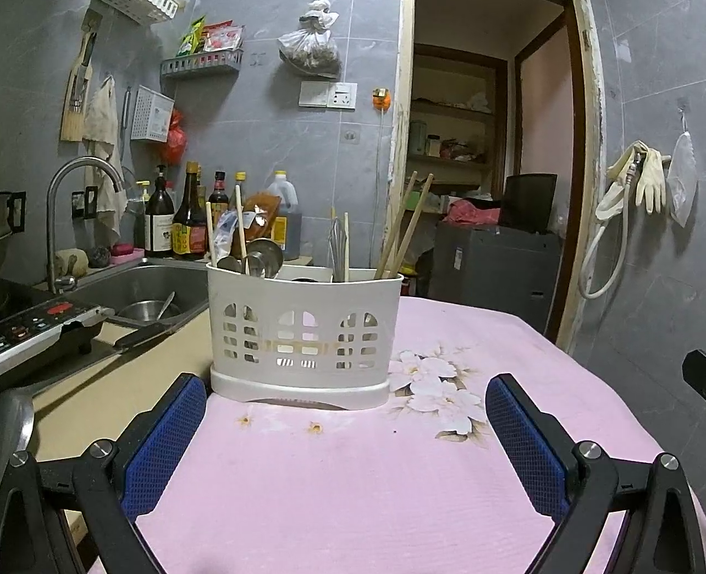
Which is closer to where the photo was taken from, the pink cloth at (341, 503) or the spot at (297, 98)?
[1] the spot at (297, 98) [2] the pink cloth at (341, 503)
-> 2
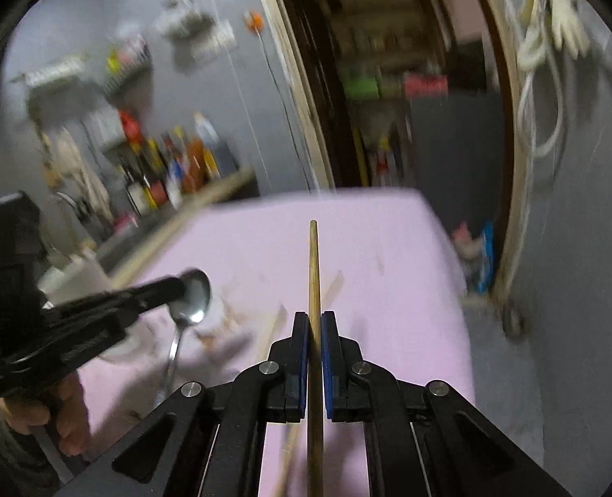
Which is closer to where the photo was taken from, the spot at (272, 89) or the spot at (248, 425)?
[1] the spot at (248, 425) [2] the spot at (272, 89)
-> 1
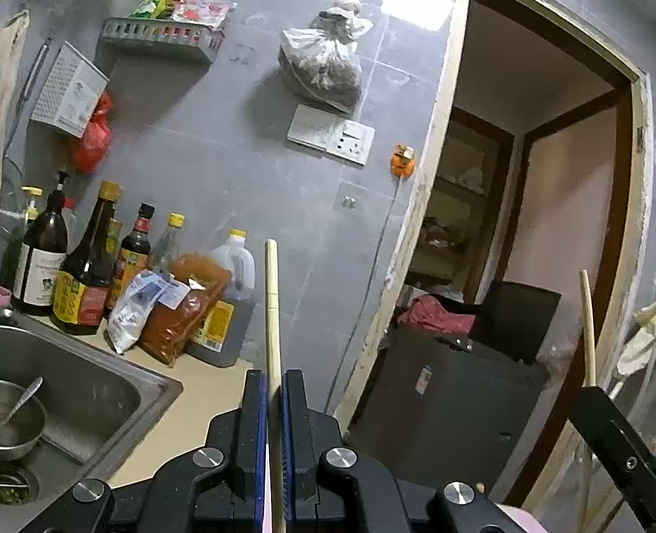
Which is closer to where the photo was taken from, the doorway at (536, 237) or the steel sink at (117, 388)?
[1] the doorway [2] the steel sink
-> 2
